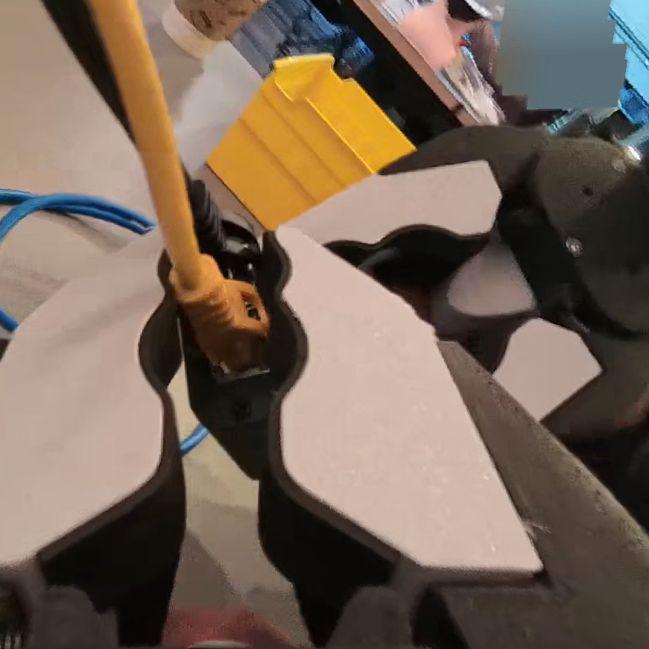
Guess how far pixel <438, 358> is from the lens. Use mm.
94 millimeters
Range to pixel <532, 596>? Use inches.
2.6 inches
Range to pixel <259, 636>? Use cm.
26.8 centimeters
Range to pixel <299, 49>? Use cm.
409.0 centimeters
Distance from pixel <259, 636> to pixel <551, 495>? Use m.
0.229 meters
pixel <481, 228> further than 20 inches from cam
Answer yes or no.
no
